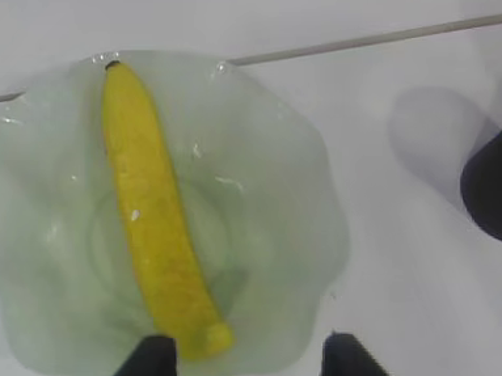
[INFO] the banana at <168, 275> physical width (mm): 36
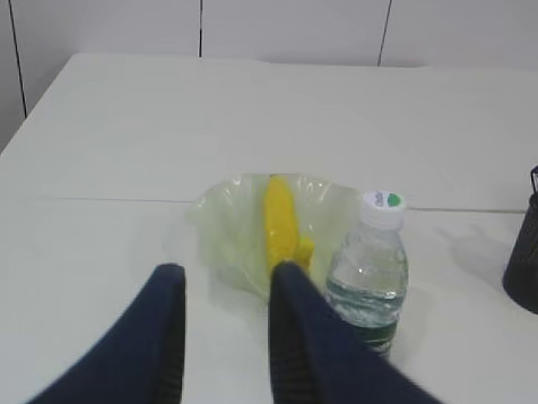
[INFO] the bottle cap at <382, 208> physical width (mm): 29
